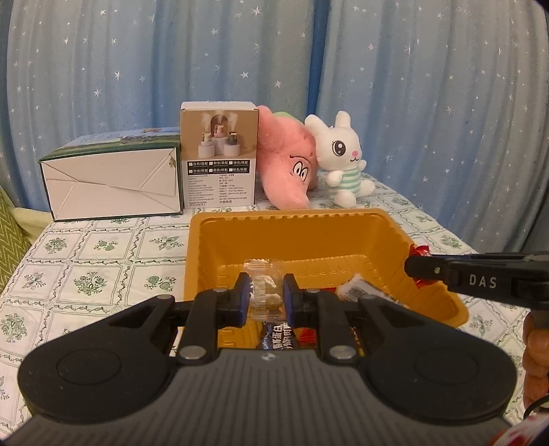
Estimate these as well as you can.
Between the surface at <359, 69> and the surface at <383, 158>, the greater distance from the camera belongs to the surface at <383, 158>.
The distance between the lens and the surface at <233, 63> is 0.614 meters.
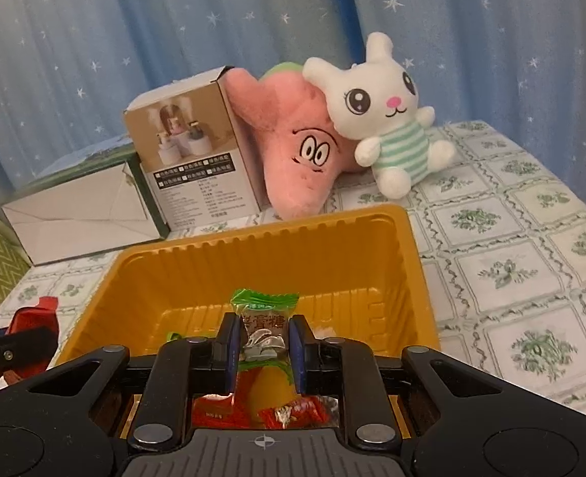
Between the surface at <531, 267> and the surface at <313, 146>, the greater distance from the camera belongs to the surface at <313, 146>.
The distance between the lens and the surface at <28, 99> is 0.854 meters.
